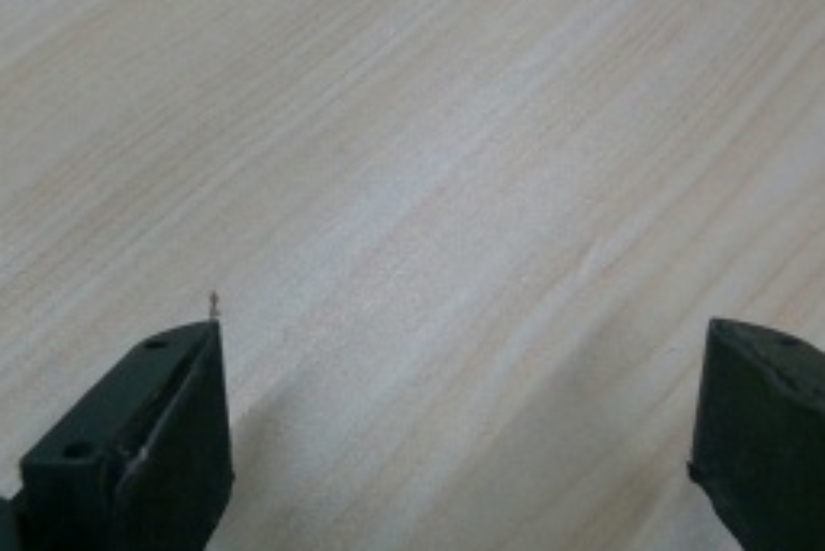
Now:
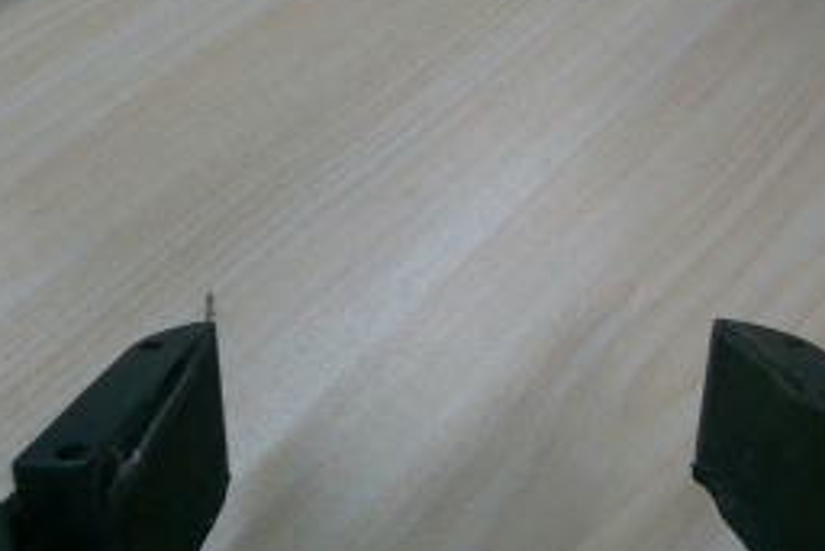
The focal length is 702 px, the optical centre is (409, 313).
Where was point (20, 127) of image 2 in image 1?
out of view
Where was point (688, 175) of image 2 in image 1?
[647, 125]
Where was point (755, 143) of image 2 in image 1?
[722, 89]
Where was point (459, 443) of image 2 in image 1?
[391, 422]
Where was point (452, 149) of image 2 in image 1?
[390, 101]
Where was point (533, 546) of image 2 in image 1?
[469, 533]
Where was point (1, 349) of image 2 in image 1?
out of view
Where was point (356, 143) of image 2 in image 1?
[283, 95]
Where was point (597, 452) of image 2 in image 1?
[542, 430]
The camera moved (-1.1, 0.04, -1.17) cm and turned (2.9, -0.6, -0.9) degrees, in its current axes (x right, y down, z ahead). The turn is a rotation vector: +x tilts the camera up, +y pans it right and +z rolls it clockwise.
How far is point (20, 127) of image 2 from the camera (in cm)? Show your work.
In image 1: out of view, so can't triangulate
Depth ≈ 15.1 cm
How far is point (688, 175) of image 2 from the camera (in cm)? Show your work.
In image 1: (647, 125)
Lens distortion: small
Without the rotation = (647, 125) rotated by (-2.9, 0.6, 0.9) degrees = (655, 166)
Shift in x = 655 − 688 = -33 px
Pixels from centre = 655 − 409 = 246 px
Depth = (focal length × move right − pixels from centre × move ahead) ÷ shift = (702 × (-1.1) − 246 × (-1.17)) ÷ (-33) = (-772.2 − (-287.82)) ÷ (-33) = -484.38 ÷ (-33) = 14.7 cm
